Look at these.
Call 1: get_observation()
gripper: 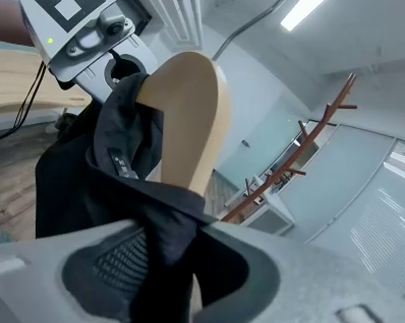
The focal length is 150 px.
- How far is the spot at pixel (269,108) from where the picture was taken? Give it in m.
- 3.14 metres
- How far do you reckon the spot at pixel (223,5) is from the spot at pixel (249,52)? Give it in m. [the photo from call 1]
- 1.19 metres
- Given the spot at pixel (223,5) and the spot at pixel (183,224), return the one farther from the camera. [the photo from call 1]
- the spot at pixel (223,5)
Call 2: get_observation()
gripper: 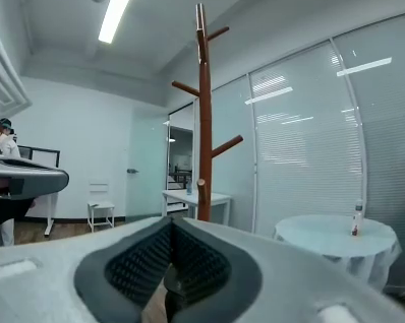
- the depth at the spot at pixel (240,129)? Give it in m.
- 2.02 metres
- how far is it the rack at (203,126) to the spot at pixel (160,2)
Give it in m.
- 2.43 metres
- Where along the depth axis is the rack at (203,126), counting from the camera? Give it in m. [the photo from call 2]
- 0.40 metres
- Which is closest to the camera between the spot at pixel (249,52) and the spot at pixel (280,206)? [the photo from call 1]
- the spot at pixel (280,206)
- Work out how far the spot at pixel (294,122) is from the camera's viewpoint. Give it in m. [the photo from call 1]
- 3.22 metres
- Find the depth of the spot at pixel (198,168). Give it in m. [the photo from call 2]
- 2.57 metres
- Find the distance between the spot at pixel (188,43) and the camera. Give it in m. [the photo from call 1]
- 2.66 metres
